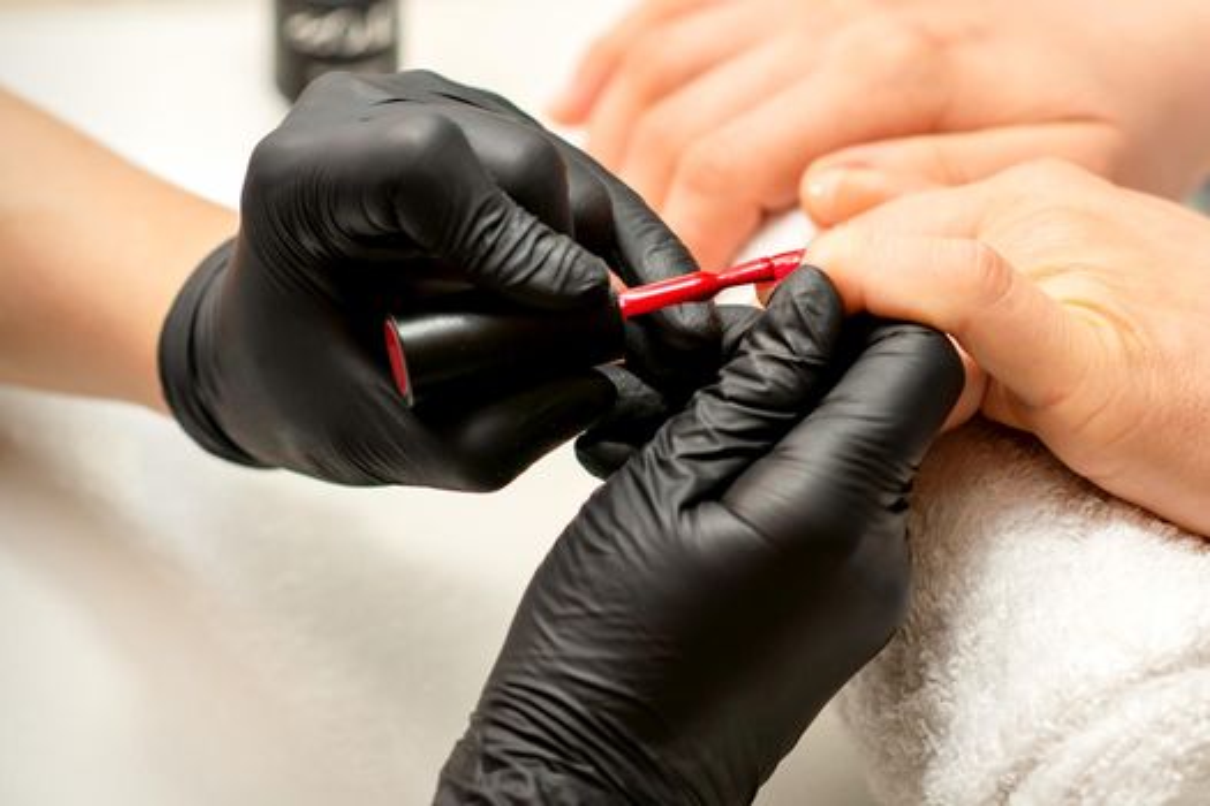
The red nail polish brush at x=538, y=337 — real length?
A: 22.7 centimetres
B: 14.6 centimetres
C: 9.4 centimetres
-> C
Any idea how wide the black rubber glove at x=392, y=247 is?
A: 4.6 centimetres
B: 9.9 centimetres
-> B
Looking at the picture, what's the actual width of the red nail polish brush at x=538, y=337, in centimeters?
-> 1.5 centimetres
